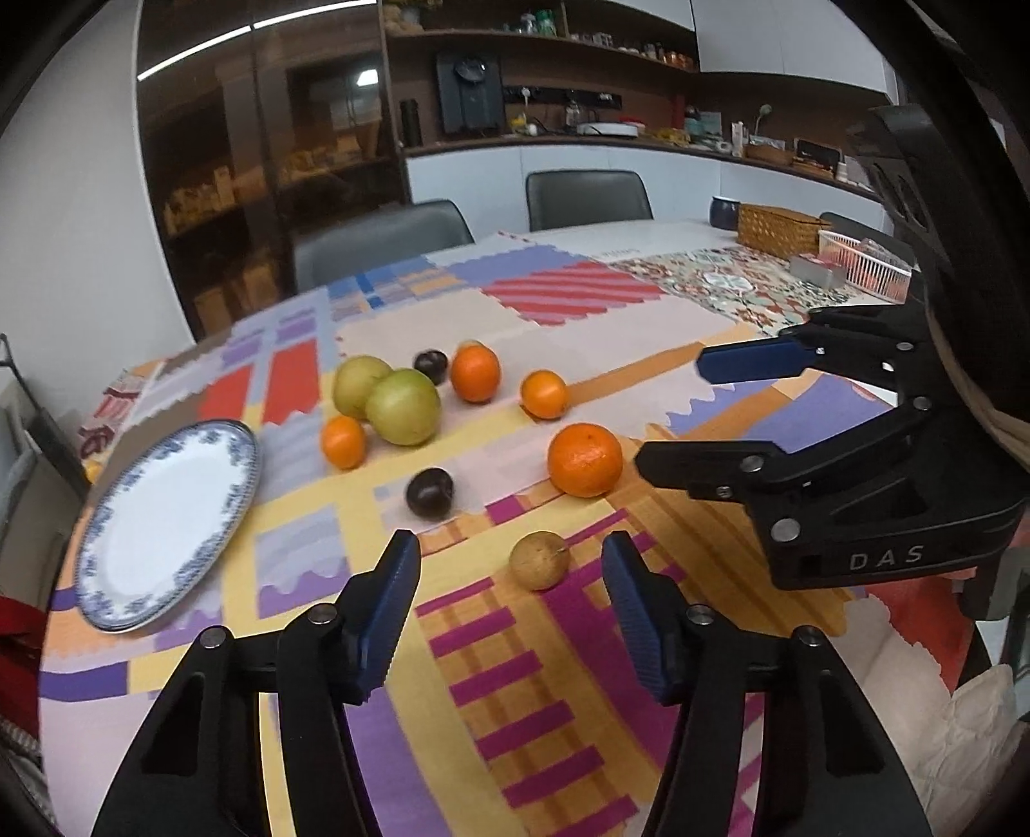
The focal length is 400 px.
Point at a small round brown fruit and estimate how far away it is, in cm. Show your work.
Pixel: (538, 562)
Edges: (512, 574), (567, 547)
Apparent size = sqrt((567 - 512)^2 + (574 - 547)^2) = 61 px
Physical size ≈ 2.6 cm
Depth = focal length * physical size / apparent size = 400 * 2.6 / 61 = 17.0 cm
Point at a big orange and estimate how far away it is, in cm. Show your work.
Pixel: (584, 454)
Edges: (547, 460), (622, 460)
Apparent size = 622 - 547 = 75 px
Physical size ≈ 3.9 cm
Depth = focal length * physical size / apparent size = 400 * 3.9 / 75 = 20.8 cm
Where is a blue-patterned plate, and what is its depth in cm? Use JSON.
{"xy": [191, 475], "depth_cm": 24.8}
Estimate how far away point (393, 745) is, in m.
0.117
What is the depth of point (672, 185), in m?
1.375
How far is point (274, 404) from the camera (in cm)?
32.3
